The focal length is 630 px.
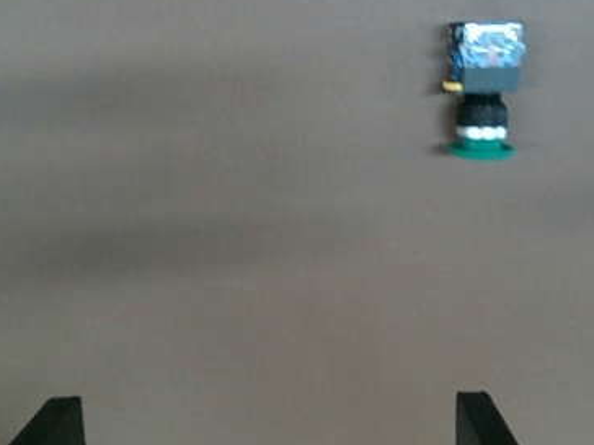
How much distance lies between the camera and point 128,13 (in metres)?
0.357

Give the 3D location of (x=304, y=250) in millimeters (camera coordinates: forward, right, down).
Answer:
(406, 5, 17)

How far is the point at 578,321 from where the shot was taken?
42.5 cm

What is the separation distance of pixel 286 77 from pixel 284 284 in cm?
13.3

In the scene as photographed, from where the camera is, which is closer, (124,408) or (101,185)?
(101,185)

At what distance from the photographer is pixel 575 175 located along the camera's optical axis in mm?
390

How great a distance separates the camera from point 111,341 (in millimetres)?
428

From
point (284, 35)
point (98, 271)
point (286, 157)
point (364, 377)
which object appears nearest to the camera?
point (284, 35)

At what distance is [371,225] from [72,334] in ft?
0.687

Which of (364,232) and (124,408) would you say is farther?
(124,408)

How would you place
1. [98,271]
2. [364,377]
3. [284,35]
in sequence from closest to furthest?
1. [284,35]
2. [98,271]
3. [364,377]

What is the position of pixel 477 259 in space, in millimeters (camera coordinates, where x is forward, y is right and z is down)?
(409, 117, 24)

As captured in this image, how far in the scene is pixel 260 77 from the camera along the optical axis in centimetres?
37.0

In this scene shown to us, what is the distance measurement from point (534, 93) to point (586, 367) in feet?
0.646

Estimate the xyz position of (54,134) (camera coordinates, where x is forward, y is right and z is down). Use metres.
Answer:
(0.381, -0.146, -0.053)

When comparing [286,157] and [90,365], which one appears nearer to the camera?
[286,157]

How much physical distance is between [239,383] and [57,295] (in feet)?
0.437

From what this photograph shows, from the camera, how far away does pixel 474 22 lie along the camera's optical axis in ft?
1.177

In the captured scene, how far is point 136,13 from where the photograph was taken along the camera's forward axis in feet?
1.171

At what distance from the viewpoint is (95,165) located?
387 mm

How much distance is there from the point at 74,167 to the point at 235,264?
0.117 metres

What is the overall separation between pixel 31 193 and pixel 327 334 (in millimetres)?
209

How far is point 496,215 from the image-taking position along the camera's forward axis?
39.9 centimetres
